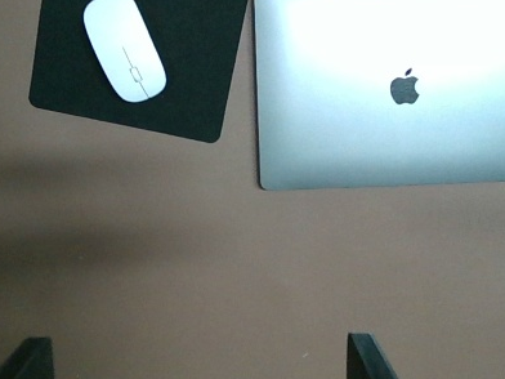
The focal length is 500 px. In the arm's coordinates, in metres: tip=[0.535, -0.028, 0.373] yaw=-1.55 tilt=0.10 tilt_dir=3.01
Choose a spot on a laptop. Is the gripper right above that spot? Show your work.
Laptop: pixel (405, 80)
Where the gripper would land: (230, 149)
Gap right in the image ≈ 0.183 m
Gap up in the image ≈ 0.070 m
Image right, in the arm's axes = (cos(yaw), sin(yaw)) = (cos(-1.55), sin(-1.55)) = (0.021, -1.000)
Image up, in the arm's axes = (-sin(yaw), cos(yaw)) = (1.000, 0.021)
Move = gap right · image right + gap up · image up = 0.183 · (0.021, -1.000) + 0.070 · (1.000, 0.021) = (0.074, -0.182) m
Goal = tip + move = (0.535, -0.028) + (0.074, -0.182) = (0.609, -0.210) m
Distance to move = √(0.074² + (-0.182)²) = 0.196 m
Lined up (within 0.02 m)? 0.196 ≥ 0.02, so no
